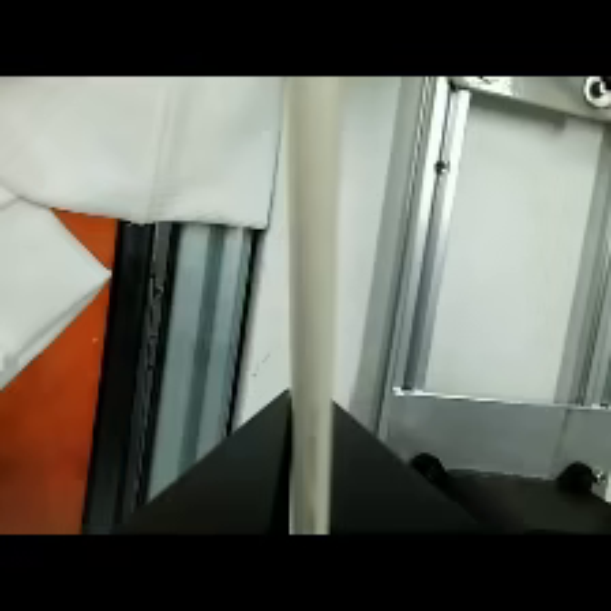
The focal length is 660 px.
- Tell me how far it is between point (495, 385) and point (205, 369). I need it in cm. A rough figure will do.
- 17 cm
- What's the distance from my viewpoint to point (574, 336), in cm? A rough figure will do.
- 40 cm
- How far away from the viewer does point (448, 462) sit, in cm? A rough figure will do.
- 37 cm
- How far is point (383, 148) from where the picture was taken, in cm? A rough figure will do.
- 34 cm
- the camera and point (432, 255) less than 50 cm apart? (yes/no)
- yes
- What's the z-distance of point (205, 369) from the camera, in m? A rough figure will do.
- 0.34 m
